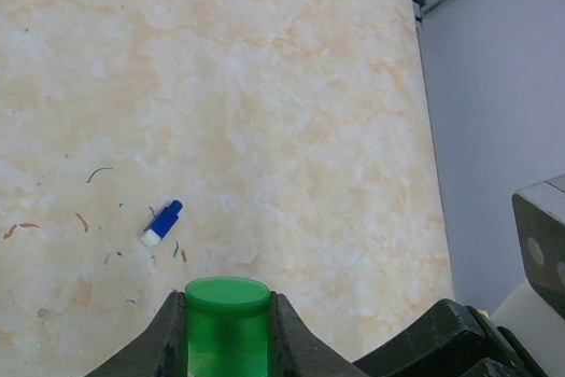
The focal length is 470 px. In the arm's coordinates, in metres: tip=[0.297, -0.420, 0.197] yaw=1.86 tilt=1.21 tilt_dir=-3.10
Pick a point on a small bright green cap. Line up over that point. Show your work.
Small bright green cap: pixel (227, 301)
Going straight down, the gripper lands at: (230, 307)
Gap right in the picture ≈ -0.007 m
Gap up in the picture ≈ 0.000 m
Picture right, in the arm's axes = (cos(yaw), sin(yaw)) = (cos(1.86), sin(1.86)) = (-0.285, 0.958)
Picture up, in the arm's axes = (-sin(yaw), cos(yaw)) = (-0.958, -0.285)
Move = gap right · picture right + gap up · picture up = -0.007 · (-0.285, 0.958) + 0.000 · (-0.958, -0.285) = (0.002, -0.007) m
New position = tip + move = (0.297, -0.420) + (0.002, -0.007) = (0.299, -0.427) m
Length of the move = √(0.002² + (-0.007)²) = 0.007 m
Lined up before the move (within 0.02 m)? 0.007 < 0.02, so yes
